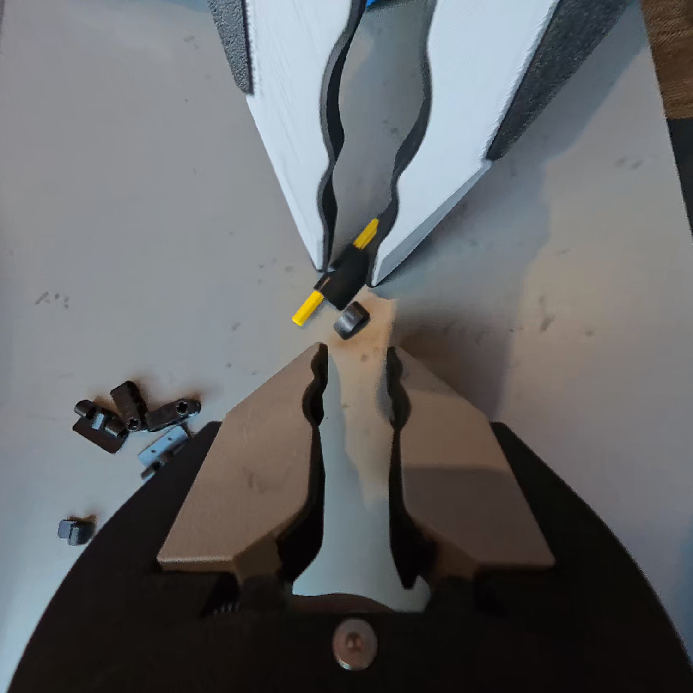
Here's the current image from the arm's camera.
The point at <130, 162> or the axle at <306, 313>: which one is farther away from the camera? Seen from the camera, of the point at <130, 162> and the axle at <306, 313> the further one is the point at <130, 162>.
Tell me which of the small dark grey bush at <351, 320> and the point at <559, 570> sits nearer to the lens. Of the small dark grey bush at <351, 320> and the point at <559, 570>, the shallower in depth is the point at <559, 570>.
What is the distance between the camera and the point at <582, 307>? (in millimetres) The point at <582, 307> appears at a camera distance of 149 mm.
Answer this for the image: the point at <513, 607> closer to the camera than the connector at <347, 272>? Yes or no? Yes
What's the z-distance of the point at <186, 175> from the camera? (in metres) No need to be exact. The range from the camera to the point at <186, 175> is 0.19 m.
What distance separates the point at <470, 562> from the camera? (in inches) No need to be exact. The point at <470, 562> sits 2 in from the camera.
